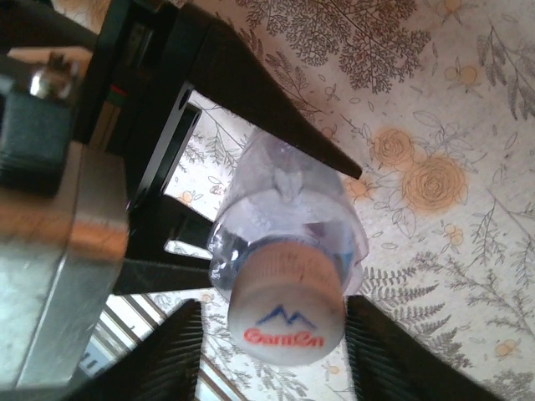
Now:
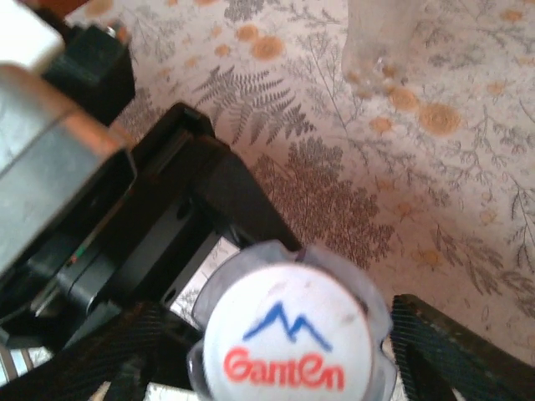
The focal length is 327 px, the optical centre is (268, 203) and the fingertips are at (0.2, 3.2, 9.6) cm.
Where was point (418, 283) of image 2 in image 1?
[444, 108]
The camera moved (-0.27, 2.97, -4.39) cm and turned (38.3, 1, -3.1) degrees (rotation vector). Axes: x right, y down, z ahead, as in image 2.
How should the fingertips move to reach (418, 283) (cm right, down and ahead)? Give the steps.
Same point in image 1: (444, 108)
Lens distortion: small
Corrected for the turn = (444, 108) rotated by (-38.3, -1, 3.1) degrees = (443, 346)
Parallax in y = 346 - 283 = 63 px
Pixels from centre = 346 - 203 = 143 px
Depth = (focal length * move down - pixels from centre * move ahead) / parallax = (327 * 2.97 - 143 * (-4.39)) / 63 = (971.19 - (-627.77)) / 63 = 1598.96 / 63 = 25.4 cm
Right of the camera = (x - centre x) * depth / focal length = (418 - 268) * 25.4 / 327 = 11.7 cm
Down from the camera = (y - centre y) * depth / focal length = (283 - 203) * 25.4 / 327 = 6.2 cm
From the fingertips = (right, down, depth) - fingertips = (11.7, 6.2, 25.4) - (0.2, 3.2, 9.6) = (11.5, 3.0, 15.8) cm
Between the fingers? no
